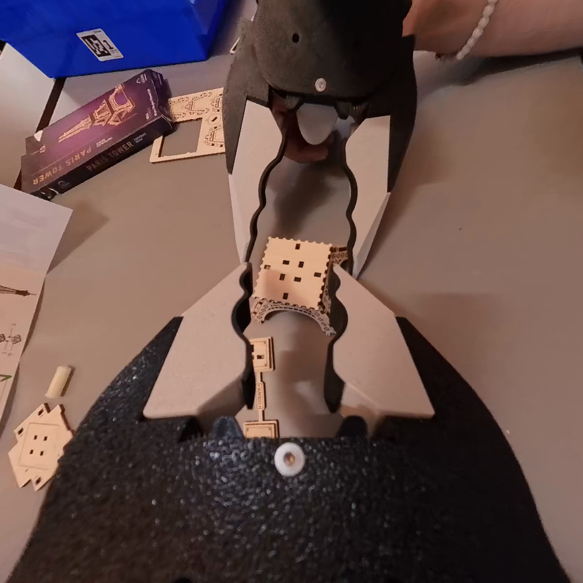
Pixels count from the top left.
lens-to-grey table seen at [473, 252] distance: 177 mm
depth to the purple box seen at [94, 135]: 276 mm
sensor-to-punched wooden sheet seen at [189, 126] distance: 274 mm
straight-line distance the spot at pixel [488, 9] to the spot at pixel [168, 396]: 295 mm
